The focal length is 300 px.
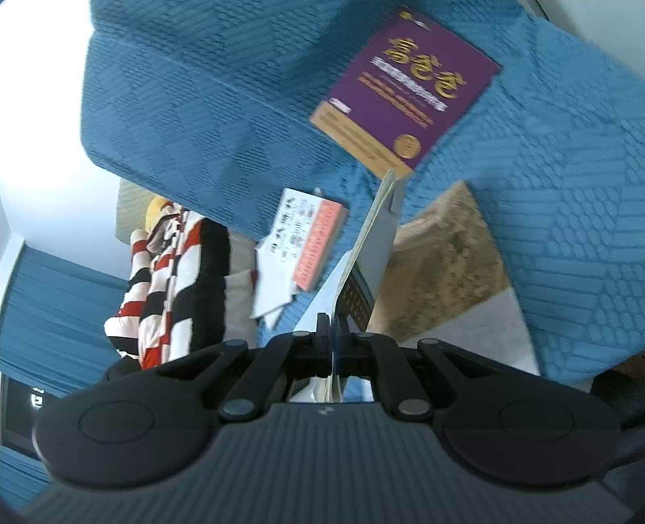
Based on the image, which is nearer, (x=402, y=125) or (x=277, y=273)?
(x=402, y=125)

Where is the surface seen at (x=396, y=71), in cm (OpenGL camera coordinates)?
(8.1, 22.2, -30.5)

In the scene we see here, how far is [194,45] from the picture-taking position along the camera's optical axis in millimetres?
282

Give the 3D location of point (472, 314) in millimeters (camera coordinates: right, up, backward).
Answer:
(120, -48, -226)

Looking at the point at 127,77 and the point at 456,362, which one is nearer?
the point at 456,362

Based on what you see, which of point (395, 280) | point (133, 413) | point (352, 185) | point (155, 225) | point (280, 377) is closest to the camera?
point (133, 413)

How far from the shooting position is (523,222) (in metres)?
0.214

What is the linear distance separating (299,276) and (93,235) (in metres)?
2.714

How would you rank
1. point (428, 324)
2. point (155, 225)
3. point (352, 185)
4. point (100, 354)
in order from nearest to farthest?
point (428, 324) < point (352, 185) < point (155, 225) < point (100, 354)

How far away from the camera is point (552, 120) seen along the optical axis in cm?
19.8

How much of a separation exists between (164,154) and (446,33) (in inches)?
19.94

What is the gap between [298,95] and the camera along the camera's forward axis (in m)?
0.352

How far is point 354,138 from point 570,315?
0.305 m

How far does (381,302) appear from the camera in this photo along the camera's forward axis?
316mm

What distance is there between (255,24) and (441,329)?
392 millimetres

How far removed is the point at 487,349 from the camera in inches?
8.07

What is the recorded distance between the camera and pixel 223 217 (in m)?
0.625

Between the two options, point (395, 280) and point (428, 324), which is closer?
point (428, 324)

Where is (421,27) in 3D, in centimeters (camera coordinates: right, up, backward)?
(11.3, 27.8, -27.2)

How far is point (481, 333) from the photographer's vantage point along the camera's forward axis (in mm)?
213

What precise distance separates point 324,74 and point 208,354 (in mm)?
366

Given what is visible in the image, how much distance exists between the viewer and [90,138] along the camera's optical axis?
43.5cm

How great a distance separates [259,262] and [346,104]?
428 mm
